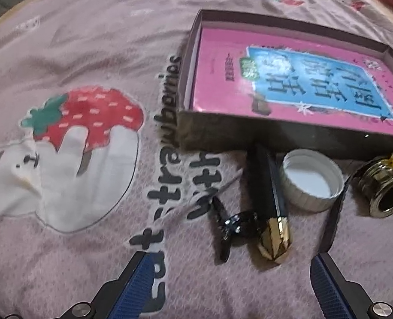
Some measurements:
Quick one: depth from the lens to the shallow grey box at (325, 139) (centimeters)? The depth of the shallow grey box at (325, 139) is 18.8 cm.
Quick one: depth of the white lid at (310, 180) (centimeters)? The depth of the white lid at (310, 180) is 18.6 cm.
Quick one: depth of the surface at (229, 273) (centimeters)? The depth of the surface at (229, 273) is 15.0 cm.
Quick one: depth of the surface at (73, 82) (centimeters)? The depth of the surface at (73, 82) is 26.0 cm.
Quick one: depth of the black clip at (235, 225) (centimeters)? The depth of the black clip at (235, 225) is 16.3 cm.
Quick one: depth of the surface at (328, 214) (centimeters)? The depth of the surface at (328, 214) is 17.4 cm.
